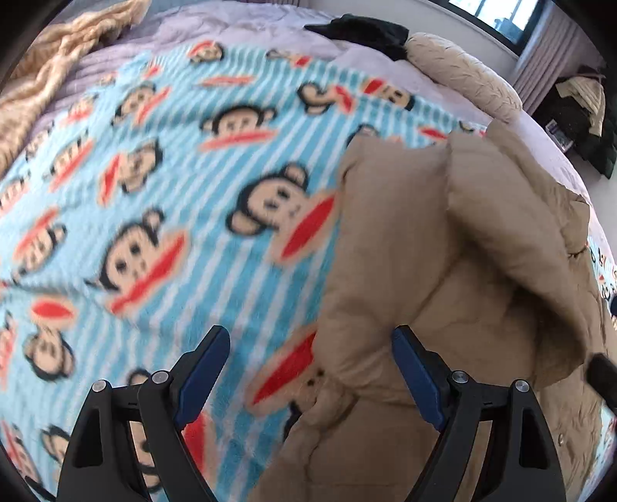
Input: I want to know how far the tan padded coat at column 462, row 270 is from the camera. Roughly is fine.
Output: The depth is 11cm.
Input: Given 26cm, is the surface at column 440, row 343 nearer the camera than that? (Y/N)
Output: Y.
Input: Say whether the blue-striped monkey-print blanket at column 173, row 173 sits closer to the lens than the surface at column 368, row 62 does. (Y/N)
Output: Y.
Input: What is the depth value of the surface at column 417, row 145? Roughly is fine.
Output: Its depth is about 22cm.
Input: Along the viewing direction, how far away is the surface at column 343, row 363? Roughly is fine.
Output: The camera is 10cm from the surface at column 343, row 363.
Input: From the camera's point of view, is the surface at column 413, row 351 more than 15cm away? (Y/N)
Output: N.
